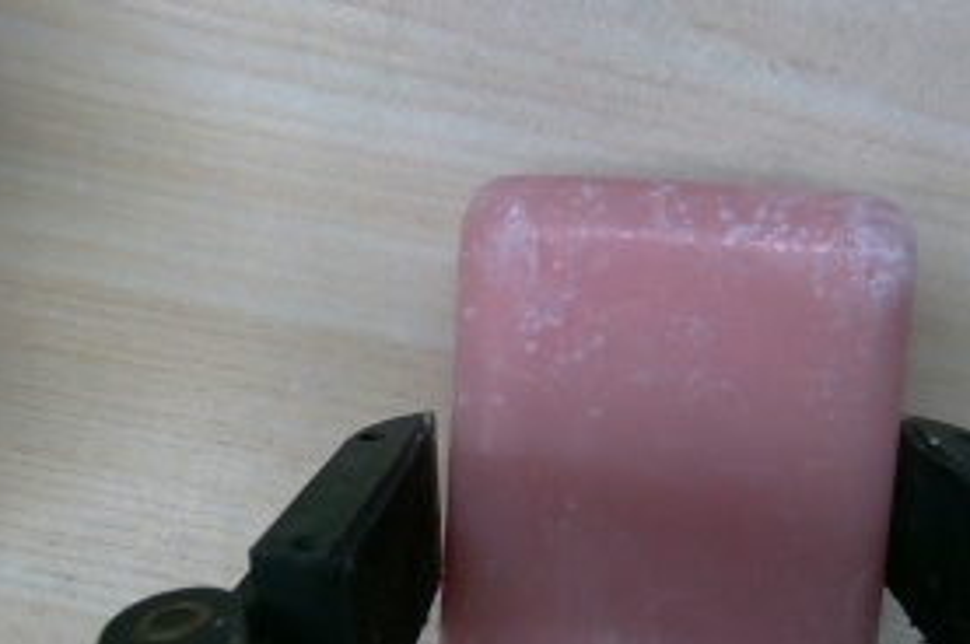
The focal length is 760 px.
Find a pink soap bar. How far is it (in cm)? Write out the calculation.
Pixel: (684, 309)
Edge pixels: (448, 486), (888, 517)
Size in the image = sqrt((888 - 448)**2 + (517 - 486)**2) = 441 px
Actual size ~ 4.5 cm
Depth = focal length * actual size / size in the image = 760 * 4.5 / 441 = 7.8 cm
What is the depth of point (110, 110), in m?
0.116
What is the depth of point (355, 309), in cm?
11.6
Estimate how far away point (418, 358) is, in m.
0.117
